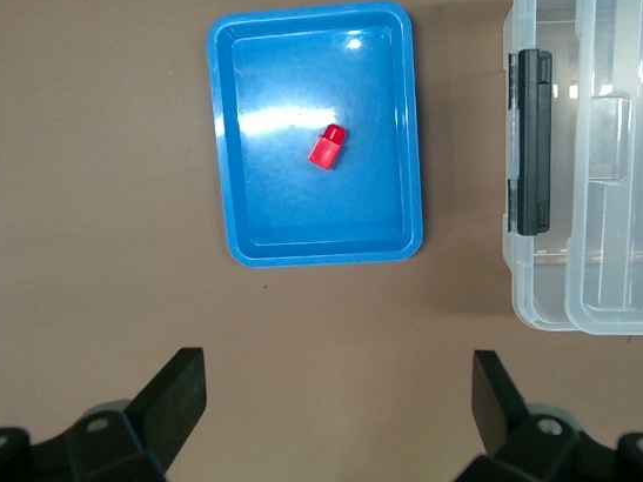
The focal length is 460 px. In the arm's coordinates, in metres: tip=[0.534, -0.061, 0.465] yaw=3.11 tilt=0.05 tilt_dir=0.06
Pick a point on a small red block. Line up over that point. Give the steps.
Small red block: pixel (325, 152)
Going straight down, the gripper lands at: (378, 218)
Error right in the image ≈ -0.067 m
Error up in the image ≈ 0.092 m
Image right, in the arm's axes = (cos(yaw), sin(yaw)) = (cos(3.11), sin(3.11)) = (-1.000, 0.032)
Image up, in the arm's axes = (-sin(yaw), cos(yaw)) = (-0.032, -1.000)
Move = error right * image right + error up * image up = -0.067 * (-1.000, 0.032) + 0.092 * (-0.032, -1.000) = (0.064, -0.094) m
Target = tip + move = (0.534, -0.061) + (0.064, -0.094) = (0.598, -0.155) m
Length of the move = sqrt(0.064^2 + (-0.094)^2) = 0.114 m
Lined up before the move (within 0.02 m)? 0.114 >= 0.02, so no
